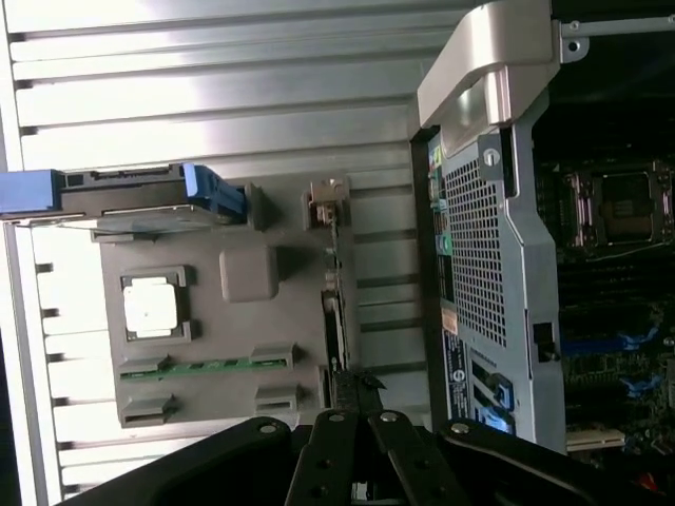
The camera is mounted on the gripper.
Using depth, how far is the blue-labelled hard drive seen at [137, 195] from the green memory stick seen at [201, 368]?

18.5 centimeters

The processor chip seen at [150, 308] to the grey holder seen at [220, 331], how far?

6.1 centimeters

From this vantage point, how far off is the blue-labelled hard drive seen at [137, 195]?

20.8 centimeters

